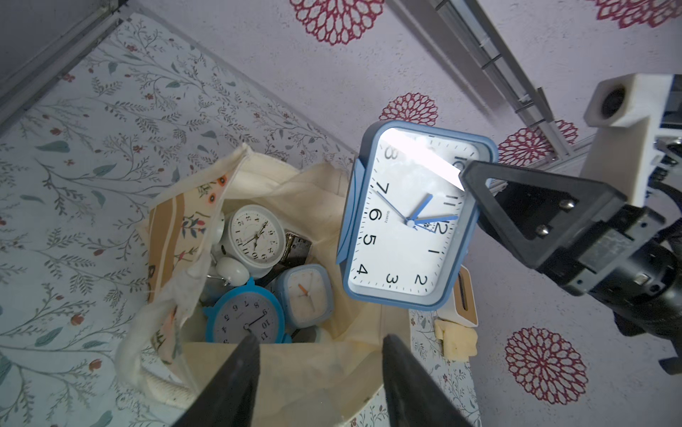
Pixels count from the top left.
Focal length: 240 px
If the photo were rotated 180 degrees, would the white round clock near (252, 242) be to the right or left of the slab-shaped blue clock near (410, 214)?
right
If the white round clock near (252, 242) is dragged toward the slab-shaped blue clock near (410, 214), which side of the white round clock near (252, 242) leads, left or right?
right
If pixels are streamed from the bottom row upward, does the blue alarm clock near (247, 312) arrive before the white round clock near (252, 242)?
yes
Scanning this photo from top to bottom, which do you reach first, the slab-shaped blue clock near (410, 214) or the blue alarm clock near (247, 312)?
the slab-shaped blue clock
